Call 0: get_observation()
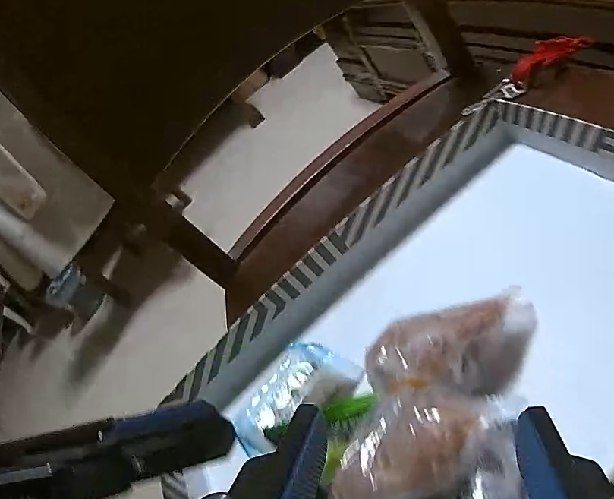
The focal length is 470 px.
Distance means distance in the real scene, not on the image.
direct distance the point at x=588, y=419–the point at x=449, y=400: 6.4 centimetres
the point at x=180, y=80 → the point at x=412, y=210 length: 22.9 centimetres
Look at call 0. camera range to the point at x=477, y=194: 29.3 centimetres
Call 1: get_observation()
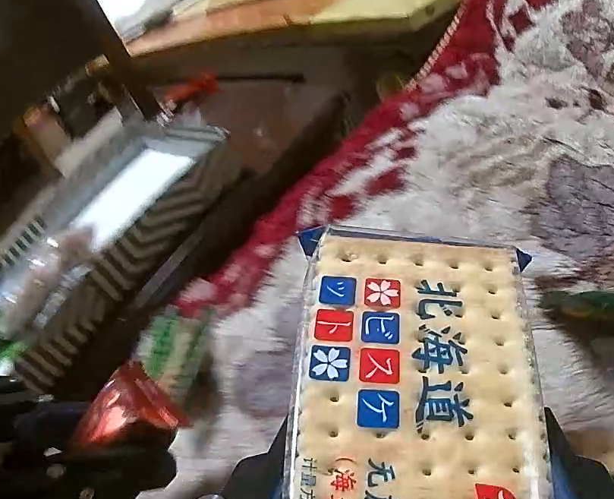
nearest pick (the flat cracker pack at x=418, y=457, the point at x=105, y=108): The flat cracker pack at x=418, y=457
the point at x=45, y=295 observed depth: 31.4 centimetres
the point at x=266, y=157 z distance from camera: 36.5 centimetres
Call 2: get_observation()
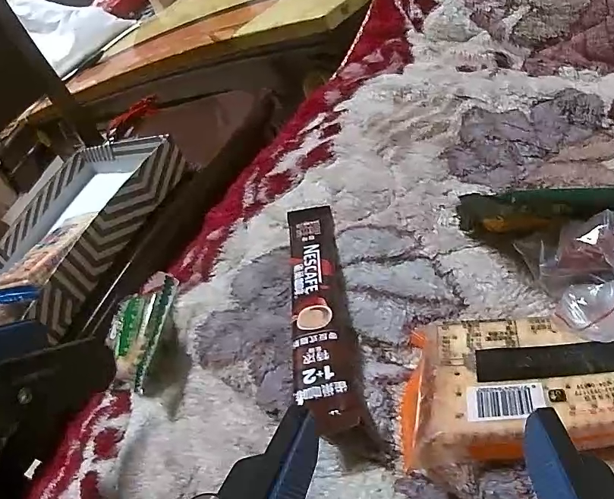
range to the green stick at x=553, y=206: 17.2 centimetres
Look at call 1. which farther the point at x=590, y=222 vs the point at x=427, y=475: The point at x=590, y=222
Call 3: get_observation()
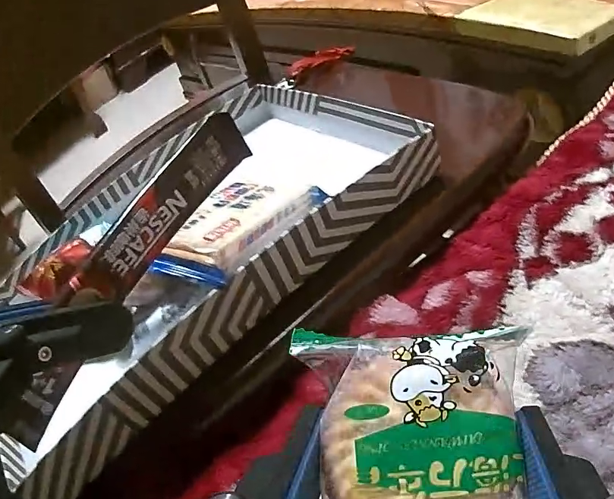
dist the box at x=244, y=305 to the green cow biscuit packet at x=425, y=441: 16.0 centimetres
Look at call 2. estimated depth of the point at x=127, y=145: 42.0 centimetres
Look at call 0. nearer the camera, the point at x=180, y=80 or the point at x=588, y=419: The point at x=588, y=419
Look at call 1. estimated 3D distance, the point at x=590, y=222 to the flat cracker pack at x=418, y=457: 18.9 centimetres
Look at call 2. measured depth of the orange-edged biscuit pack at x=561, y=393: 13.4 centimetres
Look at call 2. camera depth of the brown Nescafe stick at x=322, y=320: 20.5 centimetres
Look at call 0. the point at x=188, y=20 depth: 36.1 centimetres
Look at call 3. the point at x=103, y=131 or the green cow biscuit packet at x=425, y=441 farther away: The point at x=103, y=131
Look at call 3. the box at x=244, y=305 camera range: 24.3 centimetres
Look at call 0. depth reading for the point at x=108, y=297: 192.0 centimetres
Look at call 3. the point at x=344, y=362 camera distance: 11.5 centimetres
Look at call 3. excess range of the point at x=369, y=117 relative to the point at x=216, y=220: 6.4 centimetres
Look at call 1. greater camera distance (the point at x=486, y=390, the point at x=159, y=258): The point at x=159, y=258
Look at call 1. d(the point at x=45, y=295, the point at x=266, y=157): 20.1 centimetres
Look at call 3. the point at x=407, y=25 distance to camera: 58.3 centimetres
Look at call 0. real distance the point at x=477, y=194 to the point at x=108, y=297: 191.8 centimetres
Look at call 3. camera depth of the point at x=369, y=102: 41.3 centimetres
